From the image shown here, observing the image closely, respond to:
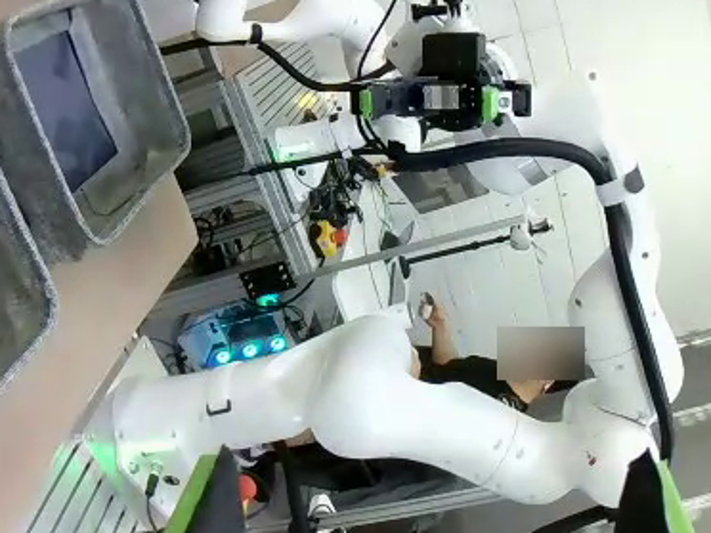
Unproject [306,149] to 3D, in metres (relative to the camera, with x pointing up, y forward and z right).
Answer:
(0.339, 1.998, -0.143)

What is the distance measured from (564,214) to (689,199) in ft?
2.310

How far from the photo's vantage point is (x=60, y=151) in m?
0.679

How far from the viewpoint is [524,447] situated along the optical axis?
0.808m

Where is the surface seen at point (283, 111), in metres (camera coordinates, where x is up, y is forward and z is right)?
(0.477, 2.101, -0.223)

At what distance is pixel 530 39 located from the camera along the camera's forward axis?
10.365ft

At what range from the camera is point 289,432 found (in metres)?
0.851

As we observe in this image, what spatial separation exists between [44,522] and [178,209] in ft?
1.472

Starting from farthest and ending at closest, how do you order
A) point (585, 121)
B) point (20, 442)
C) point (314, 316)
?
1. point (314, 316)
2. point (585, 121)
3. point (20, 442)

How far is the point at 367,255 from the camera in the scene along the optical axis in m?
2.336

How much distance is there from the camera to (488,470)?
809mm

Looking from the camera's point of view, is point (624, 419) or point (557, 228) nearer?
point (624, 419)

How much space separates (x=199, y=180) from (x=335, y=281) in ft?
1.687

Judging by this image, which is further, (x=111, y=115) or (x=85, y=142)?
(x=111, y=115)

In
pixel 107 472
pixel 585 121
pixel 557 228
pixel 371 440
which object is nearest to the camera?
pixel 585 121

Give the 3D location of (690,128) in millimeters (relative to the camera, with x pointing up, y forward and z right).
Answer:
(721, 3217, 1699)

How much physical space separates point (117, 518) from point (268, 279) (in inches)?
50.52

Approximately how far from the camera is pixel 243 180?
1930mm

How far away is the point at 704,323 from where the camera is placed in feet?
12.231

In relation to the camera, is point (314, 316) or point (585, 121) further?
point (314, 316)

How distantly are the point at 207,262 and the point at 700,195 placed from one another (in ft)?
8.493

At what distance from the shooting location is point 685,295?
366.1 centimetres

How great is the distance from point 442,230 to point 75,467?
2692 millimetres
